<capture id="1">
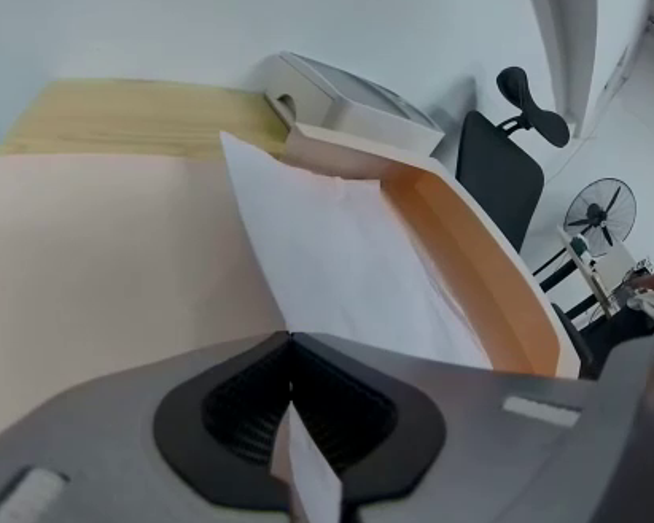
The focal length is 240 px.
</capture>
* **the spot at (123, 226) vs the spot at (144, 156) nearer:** The spot at (123, 226).
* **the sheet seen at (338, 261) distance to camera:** 19.6 cm.
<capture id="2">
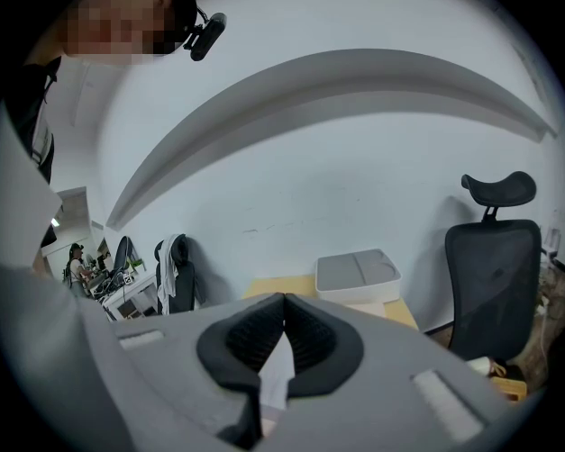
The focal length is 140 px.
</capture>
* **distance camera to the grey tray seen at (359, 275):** 37.1 cm.
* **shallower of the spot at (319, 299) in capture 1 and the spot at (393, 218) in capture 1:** The spot at (319, 299) in capture 1.
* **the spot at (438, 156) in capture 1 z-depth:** 83.9 cm.
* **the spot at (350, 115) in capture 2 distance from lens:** 37.6 cm.
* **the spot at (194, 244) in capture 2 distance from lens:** 72.8 cm.
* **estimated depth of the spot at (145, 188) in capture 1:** 14.4 cm.
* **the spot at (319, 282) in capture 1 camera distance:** 17.7 cm.
